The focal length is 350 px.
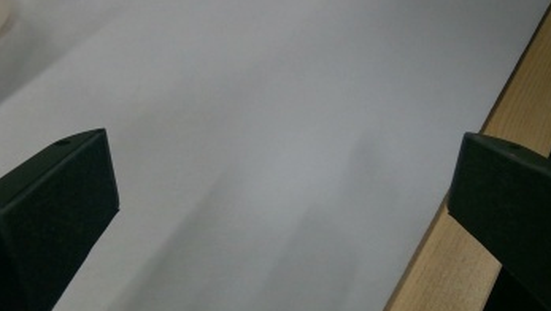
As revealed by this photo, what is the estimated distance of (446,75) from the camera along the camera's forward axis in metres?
0.17

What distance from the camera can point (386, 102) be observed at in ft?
0.51

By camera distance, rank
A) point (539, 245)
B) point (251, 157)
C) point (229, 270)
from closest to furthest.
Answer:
1. point (539, 245)
2. point (229, 270)
3. point (251, 157)

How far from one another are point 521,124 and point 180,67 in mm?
155

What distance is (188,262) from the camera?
0.394ft

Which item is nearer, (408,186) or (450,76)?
(408,186)

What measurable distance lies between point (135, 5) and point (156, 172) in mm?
103

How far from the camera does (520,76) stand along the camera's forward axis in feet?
0.54

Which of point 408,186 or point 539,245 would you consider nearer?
point 539,245

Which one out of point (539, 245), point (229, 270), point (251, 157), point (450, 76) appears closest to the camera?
point (539, 245)

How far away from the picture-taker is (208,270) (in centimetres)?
11.9

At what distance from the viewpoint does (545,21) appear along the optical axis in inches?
7.25

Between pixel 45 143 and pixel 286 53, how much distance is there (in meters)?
0.12

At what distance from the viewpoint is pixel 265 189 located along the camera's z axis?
0.440 ft

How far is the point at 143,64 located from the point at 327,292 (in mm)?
129

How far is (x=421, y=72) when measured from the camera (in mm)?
165

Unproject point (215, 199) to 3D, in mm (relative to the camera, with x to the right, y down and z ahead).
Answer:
(-23, 17, 132)

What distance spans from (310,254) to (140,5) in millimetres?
156

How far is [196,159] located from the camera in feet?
0.46

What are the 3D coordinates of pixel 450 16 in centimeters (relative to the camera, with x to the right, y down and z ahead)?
(9.2, -7.3, 18.4)

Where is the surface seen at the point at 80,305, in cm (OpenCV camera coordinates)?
(-6.5, 5.0, 11.2)

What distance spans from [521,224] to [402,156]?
71mm

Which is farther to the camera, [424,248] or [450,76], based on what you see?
[450,76]
